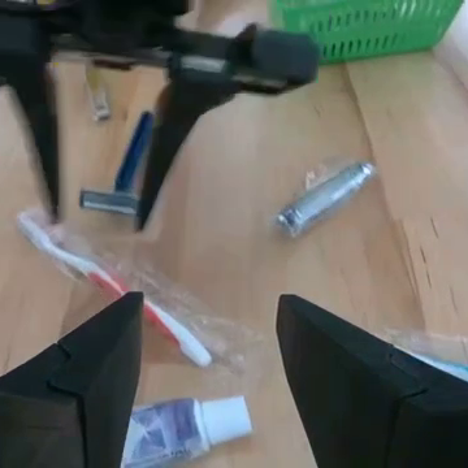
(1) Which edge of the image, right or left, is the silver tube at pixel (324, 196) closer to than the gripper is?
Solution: right
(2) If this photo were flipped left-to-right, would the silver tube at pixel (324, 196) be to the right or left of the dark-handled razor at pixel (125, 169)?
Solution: left
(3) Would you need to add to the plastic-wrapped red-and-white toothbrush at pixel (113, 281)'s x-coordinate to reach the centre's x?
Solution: yes
